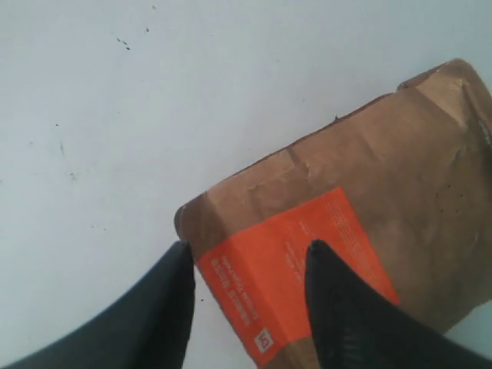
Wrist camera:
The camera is 9.1 in above the tabletop.
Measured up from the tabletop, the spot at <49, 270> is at 0.0 in.
